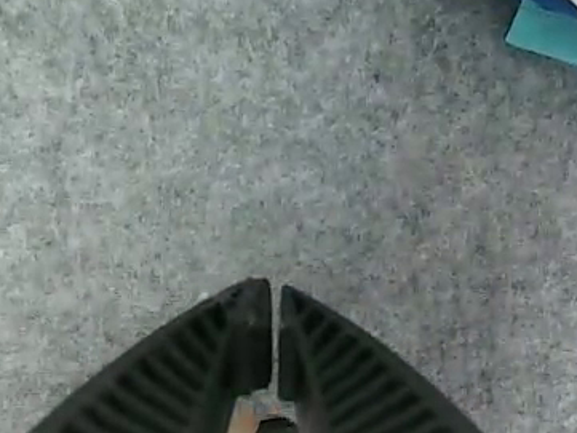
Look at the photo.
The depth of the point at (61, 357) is 238 mm.
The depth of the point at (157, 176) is 225 mm.
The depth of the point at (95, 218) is 228 mm.
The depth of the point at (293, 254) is 230 mm.
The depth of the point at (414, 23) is 214 mm.
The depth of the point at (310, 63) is 217 mm.
